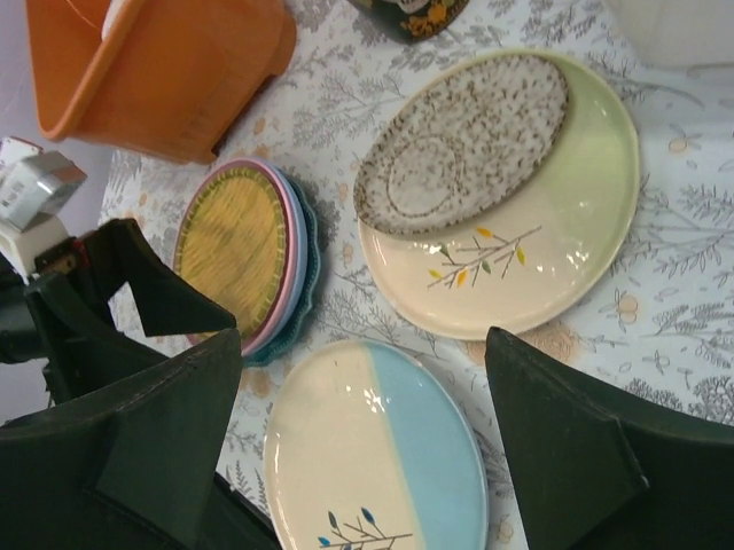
<question>Quick question, how long is the speckled grey plate at (477, 132)?
[A] 111mm
[B] 172mm
[C] 47mm
[D] 72mm</question>
<answer>[B] 172mm</answer>
<question>Measure the straight-line distance from the cream plate at (510, 268) to the speckled grey plate at (477, 132).
[A] 183mm
[B] 103mm</question>
<answer>[B] 103mm</answer>
